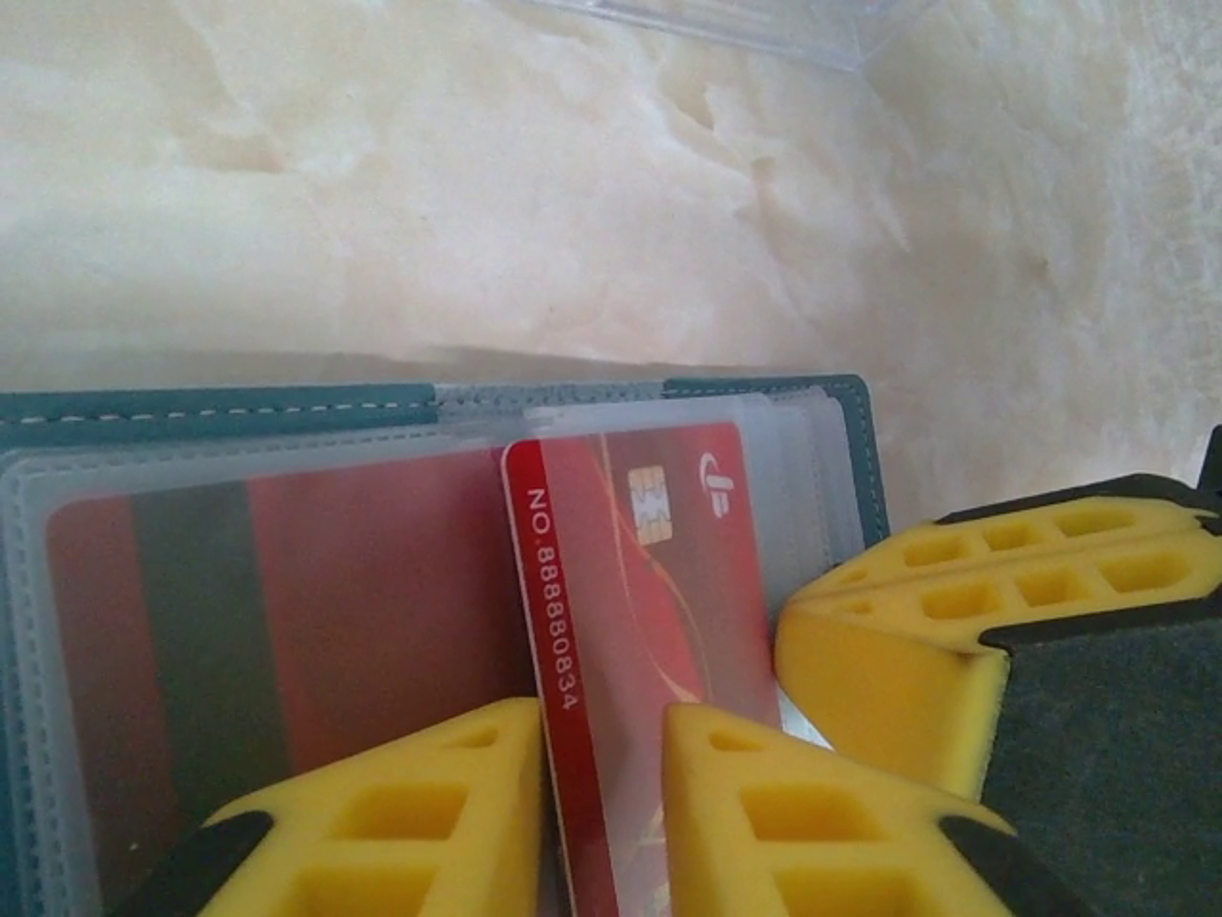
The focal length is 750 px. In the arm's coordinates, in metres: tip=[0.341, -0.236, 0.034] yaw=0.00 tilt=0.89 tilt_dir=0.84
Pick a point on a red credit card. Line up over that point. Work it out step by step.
Red credit card: pixel (634, 535)
Spot straight below the gripper: (600, 738)
Error right in the picture ≈ 0.007 m
Error up in the picture ≈ 0.026 m
Picture right, in the arm's axes = (cos(yaw), sin(yaw)) = (cos(0.00), sin(0.00)) = (1.000, 0.000)
Picture up, in the arm's axes = (-sin(yaw), cos(yaw)) = (0.000, 1.000)
Move = error right × picture right + error up × picture up = 0.007 × (1.000, 0.000) + 0.026 × (0.000, 1.000) = (0.007, 0.026) m
Target = tip + move = (0.341, -0.236) + (0.007, 0.026) = (0.348, -0.210) m
Distance to move = √(0.007² + 0.026²) = 0.027 m
Lined up already (within 0.02 m)? 0.027 ≥ 0.02, so no
